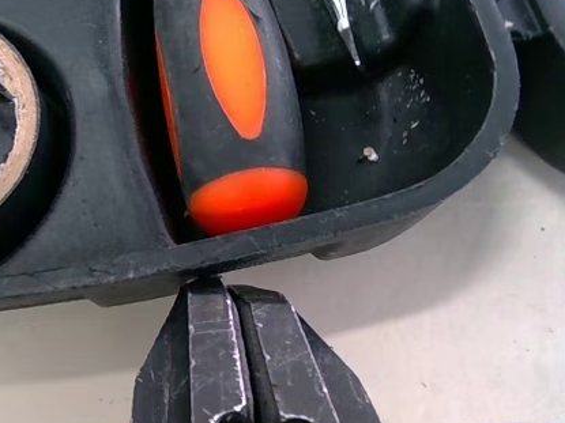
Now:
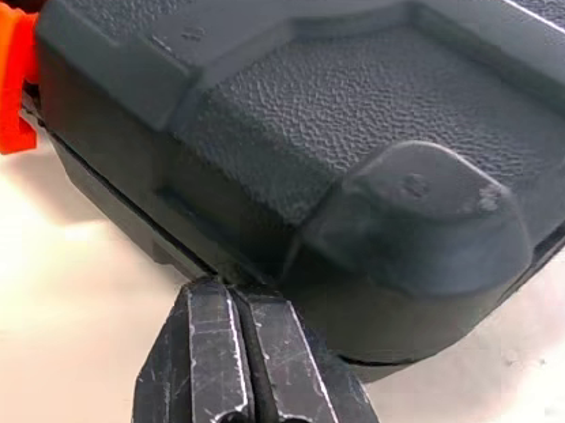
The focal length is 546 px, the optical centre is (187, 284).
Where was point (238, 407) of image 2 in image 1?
on the gripper
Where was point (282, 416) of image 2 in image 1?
on the gripper
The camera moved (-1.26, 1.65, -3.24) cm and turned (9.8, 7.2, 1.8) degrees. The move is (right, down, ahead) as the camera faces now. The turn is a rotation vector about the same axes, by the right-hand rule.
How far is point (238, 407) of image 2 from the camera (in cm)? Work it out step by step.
In image 1: it moves with the camera, so can't triangulate
Estimated depth ≈ 6.2 cm
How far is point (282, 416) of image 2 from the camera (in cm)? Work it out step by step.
In image 1: it moves with the camera, so can't triangulate
Estimated depth ≈ 6.2 cm
